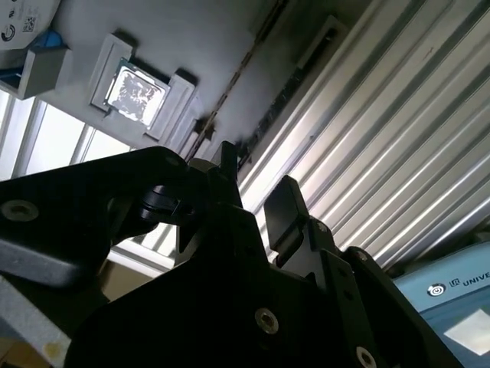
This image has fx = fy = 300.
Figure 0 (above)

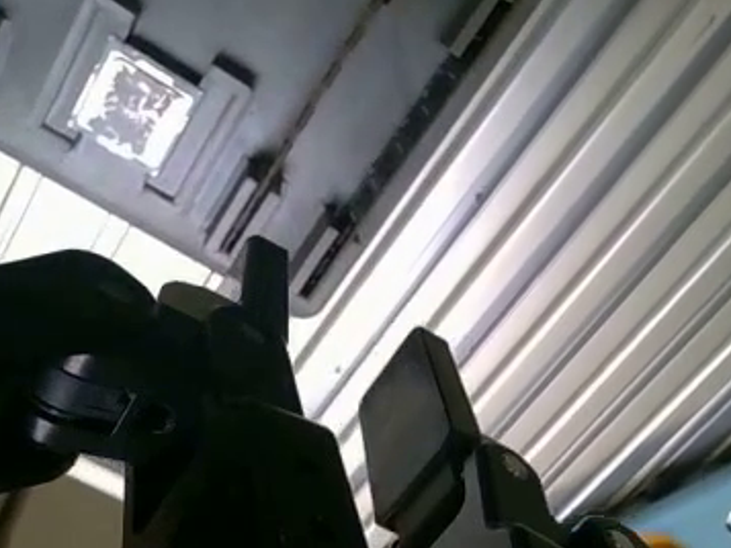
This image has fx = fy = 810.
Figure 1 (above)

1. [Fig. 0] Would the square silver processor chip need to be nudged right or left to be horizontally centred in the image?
Right
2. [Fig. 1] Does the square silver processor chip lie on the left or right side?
Left
